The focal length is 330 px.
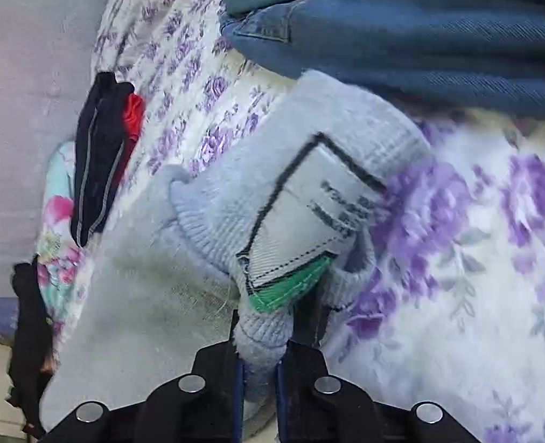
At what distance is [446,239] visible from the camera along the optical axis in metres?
0.082

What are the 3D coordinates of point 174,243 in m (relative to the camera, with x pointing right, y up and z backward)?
(-0.034, -0.008, -0.112)

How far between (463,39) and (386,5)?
37mm

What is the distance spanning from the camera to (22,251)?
106.0 cm

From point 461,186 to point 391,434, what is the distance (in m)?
0.067

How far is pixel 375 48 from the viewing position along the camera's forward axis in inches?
4.05

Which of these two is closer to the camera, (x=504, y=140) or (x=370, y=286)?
(x=504, y=140)

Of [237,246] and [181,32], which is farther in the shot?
[181,32]

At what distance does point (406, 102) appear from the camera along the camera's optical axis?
10.4 centimetres

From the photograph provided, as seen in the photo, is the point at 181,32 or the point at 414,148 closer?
the point at 414,148

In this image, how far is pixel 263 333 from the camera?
87 mm

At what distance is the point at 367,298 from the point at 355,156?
0.151 ft

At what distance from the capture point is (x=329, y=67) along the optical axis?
0.429 feet

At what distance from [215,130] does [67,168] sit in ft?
2.528

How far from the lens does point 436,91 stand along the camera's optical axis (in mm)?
89

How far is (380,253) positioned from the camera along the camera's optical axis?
0.099 metres

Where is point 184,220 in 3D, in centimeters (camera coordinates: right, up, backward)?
(-3.0, 0.1, -11.1)
